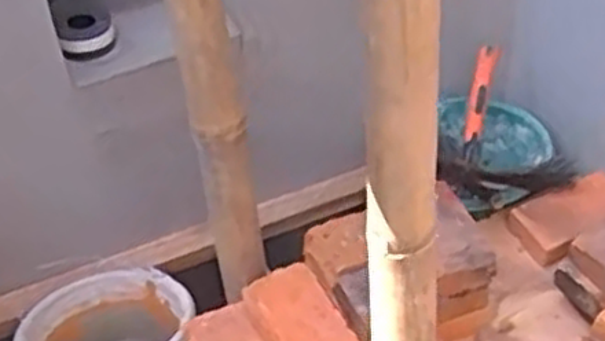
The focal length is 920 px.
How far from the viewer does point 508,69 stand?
155.9 centimetres

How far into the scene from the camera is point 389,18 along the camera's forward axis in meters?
0.591

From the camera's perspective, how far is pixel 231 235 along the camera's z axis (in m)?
1.237

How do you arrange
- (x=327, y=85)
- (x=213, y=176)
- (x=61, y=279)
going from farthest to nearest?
1. (x=327, y=85)
2. (x=61, y=279)
3. (x=213, y=176)

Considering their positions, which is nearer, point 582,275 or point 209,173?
point 209,173

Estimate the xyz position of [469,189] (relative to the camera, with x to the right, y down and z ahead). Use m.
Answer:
(0.264, 0.029, 1.445)

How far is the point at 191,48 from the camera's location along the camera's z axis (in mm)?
1029

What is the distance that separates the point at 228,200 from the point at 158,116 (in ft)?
0.833

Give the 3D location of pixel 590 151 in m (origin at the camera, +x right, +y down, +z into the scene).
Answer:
(0.465, -0.030, 1.463)

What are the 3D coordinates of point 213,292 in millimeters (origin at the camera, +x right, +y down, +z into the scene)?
(-133, 184, 1410)

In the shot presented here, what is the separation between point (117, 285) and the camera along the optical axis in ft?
4.732

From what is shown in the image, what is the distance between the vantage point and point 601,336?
4.207 ft

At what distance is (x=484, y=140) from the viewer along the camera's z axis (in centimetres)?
160.9

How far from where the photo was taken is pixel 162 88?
1370mm

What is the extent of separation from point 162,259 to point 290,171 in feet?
0.882

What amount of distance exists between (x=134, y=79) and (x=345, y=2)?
40.1cm

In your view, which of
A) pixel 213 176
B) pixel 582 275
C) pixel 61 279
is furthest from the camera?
pixel 61 279

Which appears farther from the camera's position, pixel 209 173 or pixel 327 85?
pixel 327 85

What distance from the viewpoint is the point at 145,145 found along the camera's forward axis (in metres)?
1.409

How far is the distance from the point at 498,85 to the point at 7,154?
0.807 metres

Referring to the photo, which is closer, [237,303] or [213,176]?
[213,176]

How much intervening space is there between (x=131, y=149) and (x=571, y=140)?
2.300 feet

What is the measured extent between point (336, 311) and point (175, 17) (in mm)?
450
